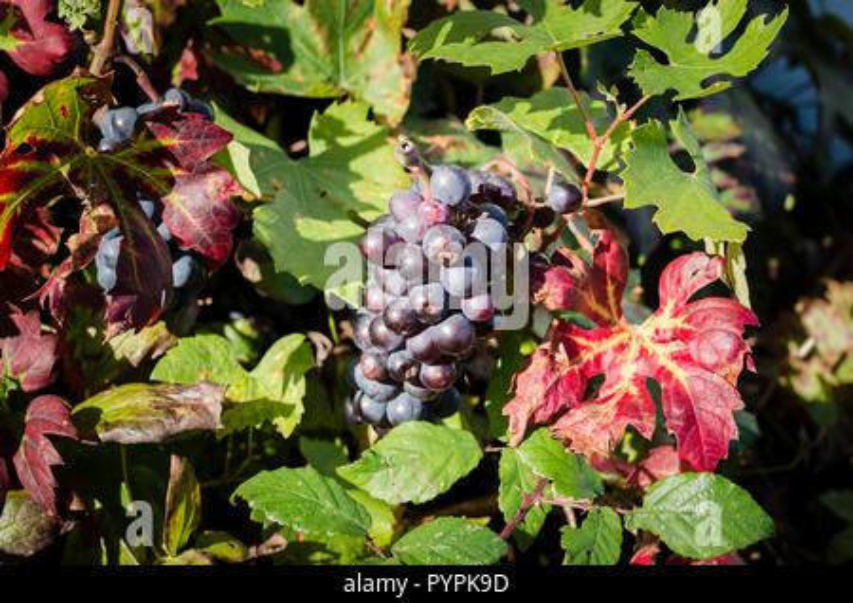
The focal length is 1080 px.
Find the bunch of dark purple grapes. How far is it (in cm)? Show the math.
Location: (429, 292)
Edge pixels: (381, 427), (472, 171)
Size in pixels = √((472 - 381)² + (427 - 171)²) = 272 px
True size ≈ 12.7 cm
Distance from the camera = focal length × true size / size in pixels = 1080 × 12.7 / 272 = 50.4 cm
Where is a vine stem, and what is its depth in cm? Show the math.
Location: (603, 141)
Edge pixels: (584, 201), (645, 95)
Size in pixels = √((645 - 584)² + (201 - 95)²) = 122 px
True size ≈ 5.9 cm
Distance from the camera = focal length × true size / size in pixels = 1080 × 5.9 / 122 = 52.2 cm
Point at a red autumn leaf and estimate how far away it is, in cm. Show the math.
Location: (635, 359)
Edge pixels: (514, 391), (757, 323)
Size in pixels = √((757 - 514)² + (391 - 323)²) = 252 px
True size ≈ 12.2 cm
Distance from the camera = focal length × true size / size in pixels = 1080 × 12.2 / 252 = 52.3 cm
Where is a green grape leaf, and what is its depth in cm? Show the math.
Location: (330, 200)
Edge pixels: (300, 281), (366, 105)
Size in pixels = √((366 - 300)² + (281 - 105)²) = 188 px
True size ≈ 10.6 cm
Distance from the camera = focal length × true size / size in pixels = 1080 × 10.6 / 188 = 60.9 cm
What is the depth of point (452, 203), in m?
0.501
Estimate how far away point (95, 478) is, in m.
0.565
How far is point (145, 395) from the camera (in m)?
0.536
